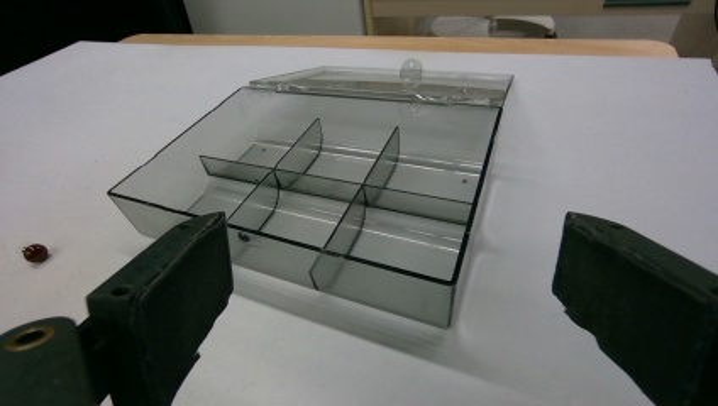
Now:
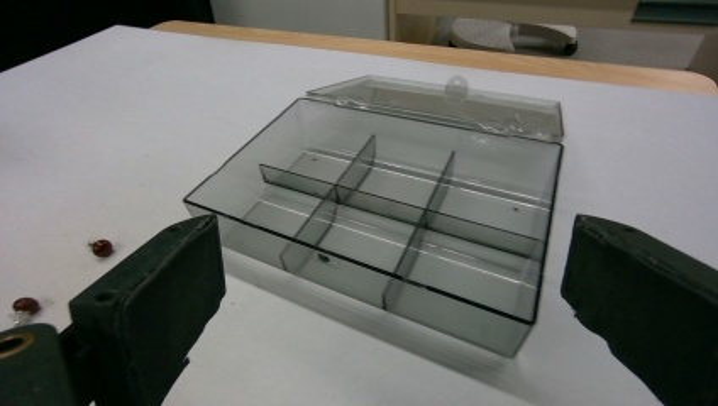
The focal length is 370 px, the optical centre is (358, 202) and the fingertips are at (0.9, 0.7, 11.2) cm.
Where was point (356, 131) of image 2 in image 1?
[302, 117]
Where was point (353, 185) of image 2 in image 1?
[300, 170]
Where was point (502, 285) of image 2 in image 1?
[444, 256]
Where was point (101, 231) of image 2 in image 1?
[36, 236]
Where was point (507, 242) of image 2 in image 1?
[446, 211]
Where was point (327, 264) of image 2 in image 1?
[253, 245]
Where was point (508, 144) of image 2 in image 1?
[449, 113]
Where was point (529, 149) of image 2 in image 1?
[469, 116]
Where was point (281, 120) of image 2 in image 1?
[222, 110]
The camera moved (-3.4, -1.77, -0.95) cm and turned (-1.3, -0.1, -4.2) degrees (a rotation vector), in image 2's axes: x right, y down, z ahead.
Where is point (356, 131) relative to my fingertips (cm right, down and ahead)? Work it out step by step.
Match in image 1: (302, 117)
Lens distortion: small
Without the rotation = (302, 117) rotated by (1.3, 0.1, 4.2) degrees = (309, 104)
Disparity in x = 309 - 356 = -47 px
Pixels from centre = 309 - 358 = -49 px
Depth = (focal length × move right - pixels from centre × move ahead) / disparity = (370 × (-3.4) - (-49) × (-0.95)) / (-47) = (-1258 - 46.55) / (-47) = -1304.55 / (-47) = 27.8 cm
Right of the camera = (x - centre x) × depth / focal length = (356 - 358) × 27.8 / 370 = -0.2 cm
Down from the camera = (y - centre y) × depth / focal length = (131 - 202) × 27.8 / 370 = -5.3 cm
Offset = (right, down, depth) - fingertips = (-0.2, -5.3, 27.8) - (0.9, 0.7, 11.2) = (-1.1, -6.0, 16.6) cm
Between the fingers? no
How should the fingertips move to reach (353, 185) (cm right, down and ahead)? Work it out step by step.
Match in image 1: (300, 170)
Lens distortion: small
Without the rotation = (300, 170) rotated by (1.3, 0.1, 4.2) degrees = (303, 157)
Disparity in x = 303 - 353 = -50 px
Pixels from centre = 303 - 358 = -55 px
Depth = (focal length × move right - pixels from centre × move ahead) / disparity = (370 × (-3.4) - (-55) × (-0.95)) / (-50) = (-1258 - 52.25) / (-50) = -1310.25 / (-50) = 26.2 cm
Right of the camera = (x - centre x) × depth / focal length = (353 - 358) × 26.2 / 370 = -0.4 cm
Down from the camera = (y - centre y) × depth / focal length = (185 - 202) × 26.2 / 370 = -1.2 cm
Offset = (right, down, depth) - fingertips = (-0.4, -1.2, 26.2) - (0.9, 0.7, 11.2) = (-1.3, -1.9, 15.0) cm
Between the fingers? no
